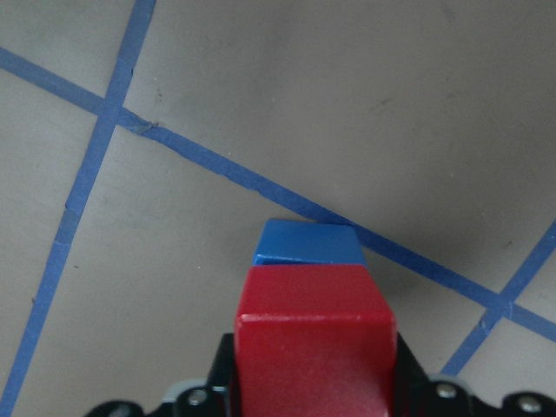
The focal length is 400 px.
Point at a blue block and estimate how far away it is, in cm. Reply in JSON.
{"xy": [288, 242], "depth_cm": 18.9}
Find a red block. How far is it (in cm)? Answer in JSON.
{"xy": [315, 325], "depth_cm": 12.9}
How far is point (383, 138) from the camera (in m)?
0.204
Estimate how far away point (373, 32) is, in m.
0.191
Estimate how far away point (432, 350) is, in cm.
23.7
